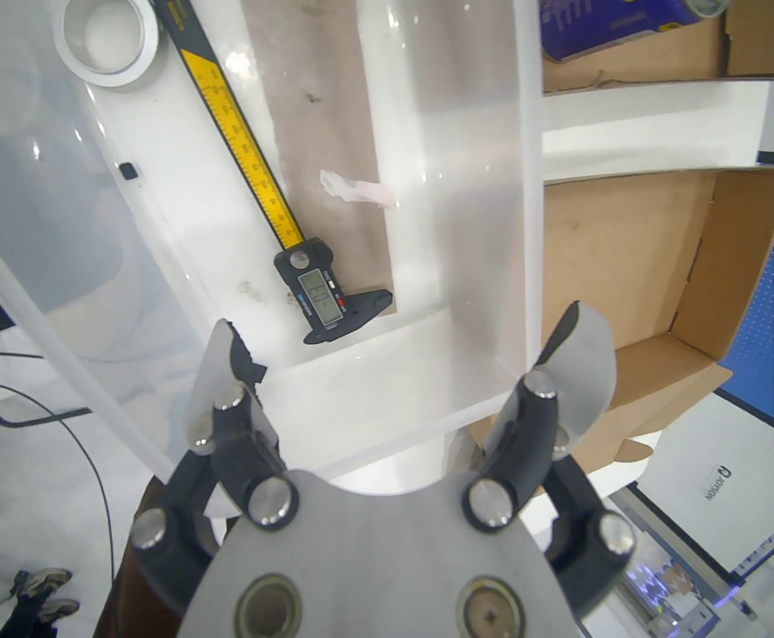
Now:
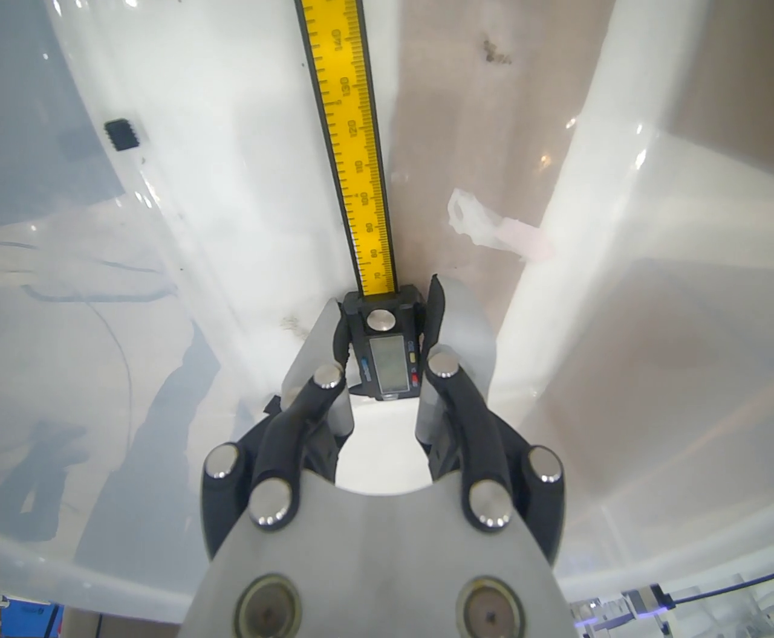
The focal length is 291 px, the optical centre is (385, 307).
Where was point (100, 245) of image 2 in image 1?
[114, 237]
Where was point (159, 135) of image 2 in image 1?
[149, 170]
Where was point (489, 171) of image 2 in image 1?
[336, 157]
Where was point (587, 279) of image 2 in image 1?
[429, 213]
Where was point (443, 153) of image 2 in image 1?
[306, 151]
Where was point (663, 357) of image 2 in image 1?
[468, 228]
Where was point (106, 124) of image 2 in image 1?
[119, 165]
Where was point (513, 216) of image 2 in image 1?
[361, 179]
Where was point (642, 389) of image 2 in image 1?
[472, 256]
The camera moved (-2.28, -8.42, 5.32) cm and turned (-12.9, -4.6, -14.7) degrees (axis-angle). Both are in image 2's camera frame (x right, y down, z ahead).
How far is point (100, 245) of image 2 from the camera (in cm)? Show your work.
Match in image 1: (114, 237)
Lens distortion: too large to triangulate
Depth ≈ 8.8 cm
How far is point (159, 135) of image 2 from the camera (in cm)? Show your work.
Match in image 1: (149, 170)
Lens distortion: too large to triangulate
Depth ≈ 8.1 cm
